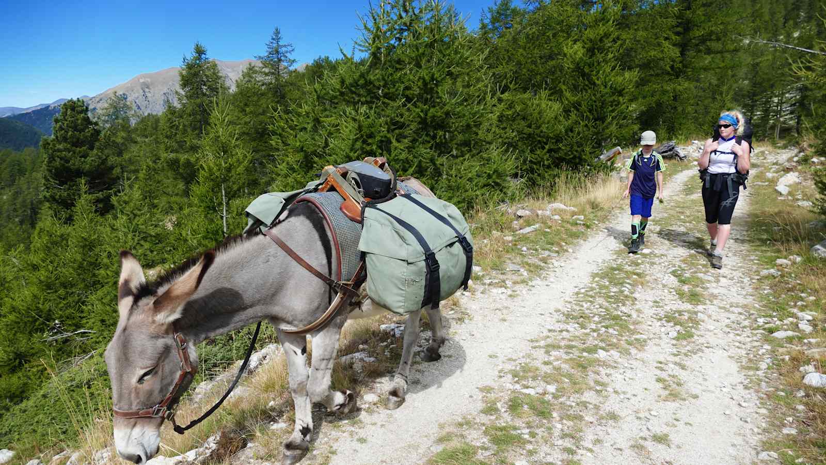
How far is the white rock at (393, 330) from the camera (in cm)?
510.5
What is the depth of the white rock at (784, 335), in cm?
444.5
